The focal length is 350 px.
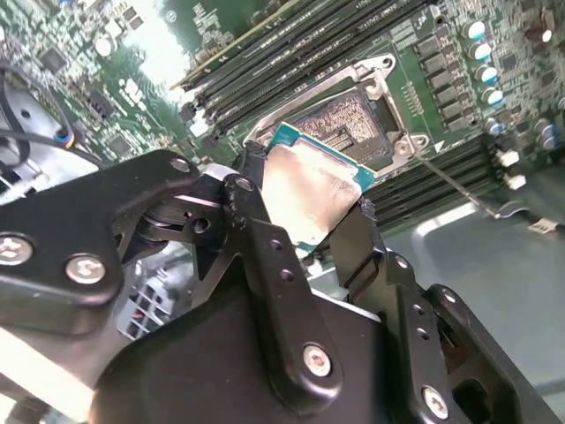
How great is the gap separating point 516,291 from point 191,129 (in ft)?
0.673

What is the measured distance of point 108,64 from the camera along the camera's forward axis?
0.656 feet

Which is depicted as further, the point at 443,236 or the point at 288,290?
the point at 443,236

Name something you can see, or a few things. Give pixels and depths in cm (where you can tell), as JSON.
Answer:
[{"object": "thin lever wire", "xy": [450, 182]}, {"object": "cpu", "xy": [312, 189], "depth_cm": 14.2}]

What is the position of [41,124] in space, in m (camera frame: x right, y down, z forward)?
(-0.163, -0.059, 0.235)

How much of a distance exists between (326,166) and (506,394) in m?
0.092

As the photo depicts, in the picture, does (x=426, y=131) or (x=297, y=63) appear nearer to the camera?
(x=297, y=63)

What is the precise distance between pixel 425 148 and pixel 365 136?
42mm

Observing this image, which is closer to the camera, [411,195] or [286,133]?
[286,133]

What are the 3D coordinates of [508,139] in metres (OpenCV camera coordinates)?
(0.134, -0.042, 0.204)

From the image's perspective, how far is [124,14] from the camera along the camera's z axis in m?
0.185

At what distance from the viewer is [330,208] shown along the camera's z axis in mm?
145

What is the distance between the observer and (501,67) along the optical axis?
19.7 cm

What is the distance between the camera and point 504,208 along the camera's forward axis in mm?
230

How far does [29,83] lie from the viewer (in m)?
0.207

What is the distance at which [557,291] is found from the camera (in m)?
0.181

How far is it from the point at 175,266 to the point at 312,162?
0.216 meters

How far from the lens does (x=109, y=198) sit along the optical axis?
0.078m
